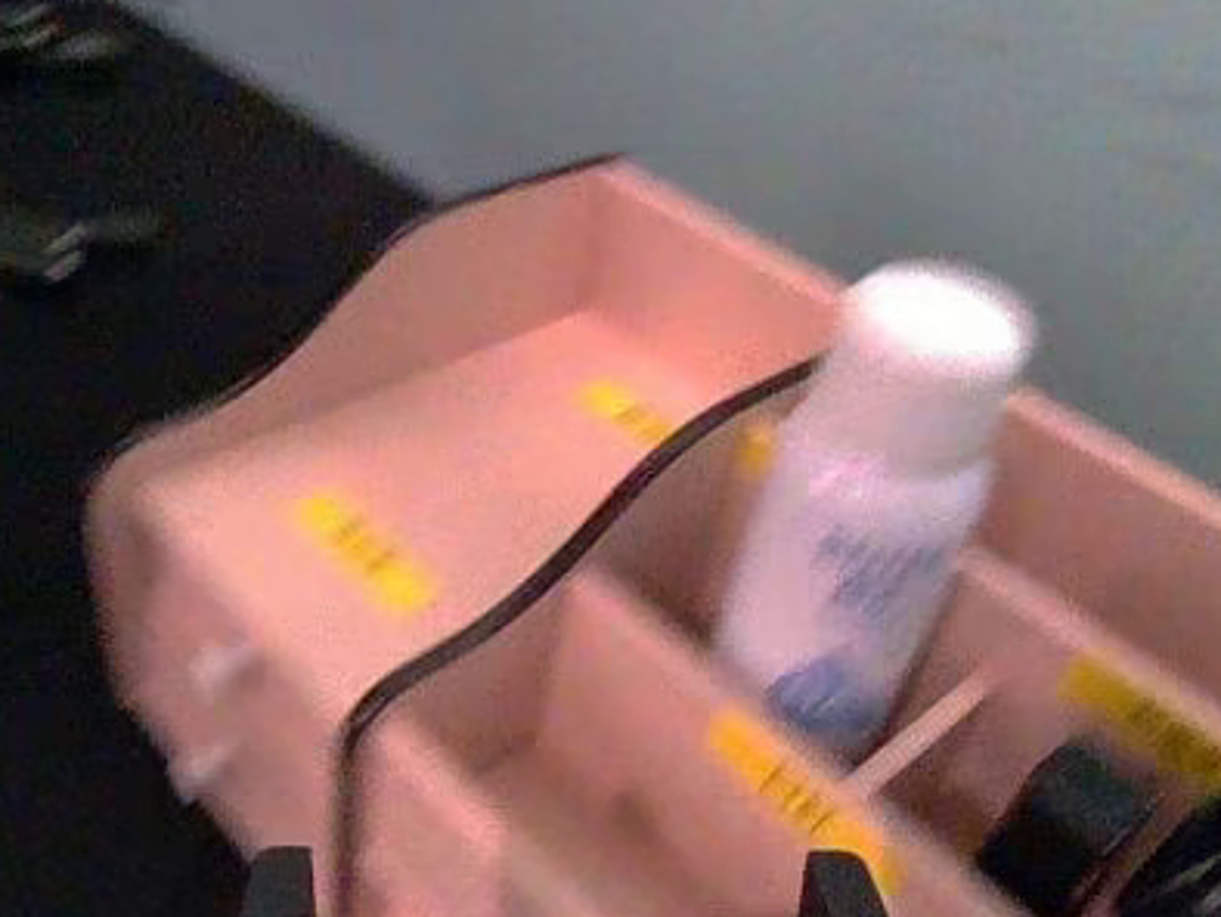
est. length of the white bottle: 10 centimeters
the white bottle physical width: 4 centimeters
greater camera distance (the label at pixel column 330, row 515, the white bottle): The label
